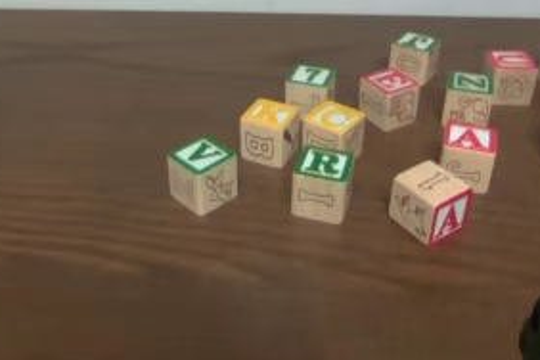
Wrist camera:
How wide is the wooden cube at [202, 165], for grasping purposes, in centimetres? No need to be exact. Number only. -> 4
